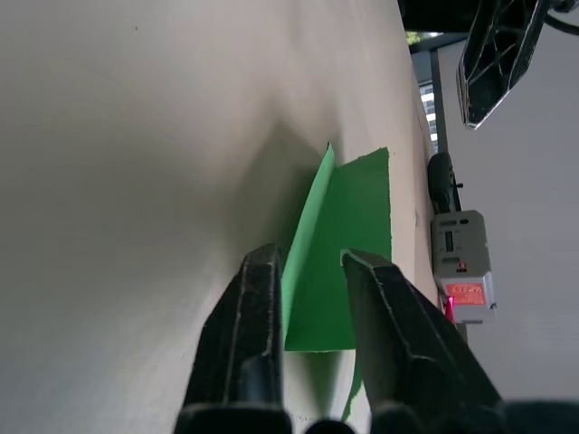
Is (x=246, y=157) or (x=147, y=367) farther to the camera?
(x=246, y=157)

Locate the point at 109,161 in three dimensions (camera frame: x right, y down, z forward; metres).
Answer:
(-0.040, -0.012, 0.078)

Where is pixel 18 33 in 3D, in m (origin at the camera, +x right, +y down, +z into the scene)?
(-0.049, -0.033, 0.064)

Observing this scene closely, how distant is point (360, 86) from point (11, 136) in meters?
0.233

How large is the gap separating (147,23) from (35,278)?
6.8cm

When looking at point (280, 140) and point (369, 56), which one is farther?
point (369, 56)

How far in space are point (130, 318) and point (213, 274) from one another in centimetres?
3.0

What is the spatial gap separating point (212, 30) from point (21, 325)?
0.328 feet

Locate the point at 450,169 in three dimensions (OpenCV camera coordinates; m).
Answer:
(0.233, -0.065, 0.512)

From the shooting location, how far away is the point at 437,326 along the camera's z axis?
6.5 centimetres

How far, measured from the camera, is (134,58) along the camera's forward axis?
0.087 meters

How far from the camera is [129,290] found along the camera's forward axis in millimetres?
79

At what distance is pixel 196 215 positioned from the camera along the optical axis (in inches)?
4.00

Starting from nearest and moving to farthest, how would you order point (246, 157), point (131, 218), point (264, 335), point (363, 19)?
point (264, 335), point (131, 218), point (246, 157), point (363, 19)

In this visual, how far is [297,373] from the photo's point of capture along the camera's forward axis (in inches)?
5.34

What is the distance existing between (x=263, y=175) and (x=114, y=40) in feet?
0.221

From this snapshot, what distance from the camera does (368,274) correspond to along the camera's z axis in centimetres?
8.0

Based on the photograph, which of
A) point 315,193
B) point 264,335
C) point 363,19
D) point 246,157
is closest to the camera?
point 264,335

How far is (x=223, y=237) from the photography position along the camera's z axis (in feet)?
0.362

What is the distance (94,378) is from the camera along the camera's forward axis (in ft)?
0.230

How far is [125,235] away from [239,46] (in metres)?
0.085

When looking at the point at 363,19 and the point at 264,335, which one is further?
the point at 363,19

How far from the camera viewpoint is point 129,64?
0.085 m
